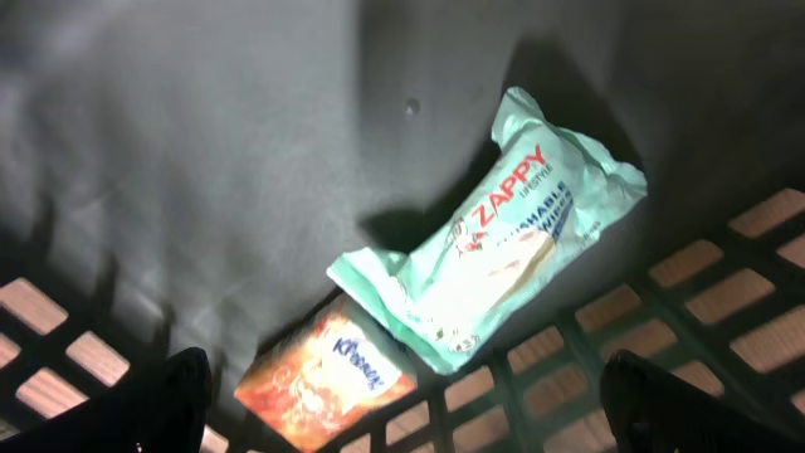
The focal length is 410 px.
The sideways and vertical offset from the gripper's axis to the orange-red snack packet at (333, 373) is 3 centimetres to the left and 7 centimetres down.
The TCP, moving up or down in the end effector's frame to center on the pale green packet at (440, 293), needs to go 2 centimetres down.
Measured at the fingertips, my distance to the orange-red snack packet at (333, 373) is 10 centimetres.
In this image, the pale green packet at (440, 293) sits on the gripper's right.
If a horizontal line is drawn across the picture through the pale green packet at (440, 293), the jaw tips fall below it.
